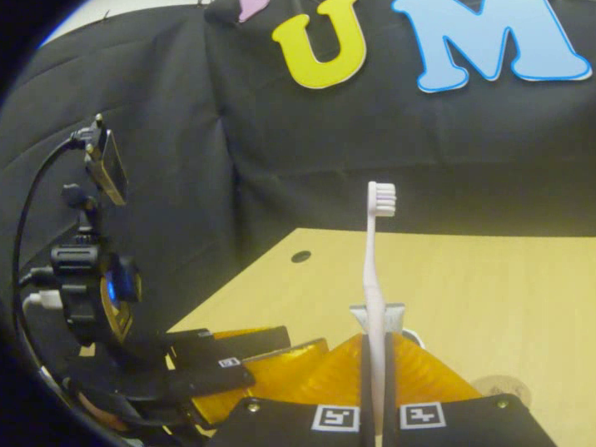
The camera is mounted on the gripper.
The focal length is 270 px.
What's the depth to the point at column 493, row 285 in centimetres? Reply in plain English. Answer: The point at column 493, row 285 sits about 34.1 cm away.
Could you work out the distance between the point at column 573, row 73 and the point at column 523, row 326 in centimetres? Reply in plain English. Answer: About 47.3 cm.
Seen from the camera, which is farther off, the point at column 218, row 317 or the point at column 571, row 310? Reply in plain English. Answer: Looks like the point at column 218, row 317.
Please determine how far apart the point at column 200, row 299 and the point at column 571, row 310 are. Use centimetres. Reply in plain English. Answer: Somewhere around 116.1 cm.
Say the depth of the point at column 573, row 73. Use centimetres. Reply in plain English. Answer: Roughly 18.3 cm.
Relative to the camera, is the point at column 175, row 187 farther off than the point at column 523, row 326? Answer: yes
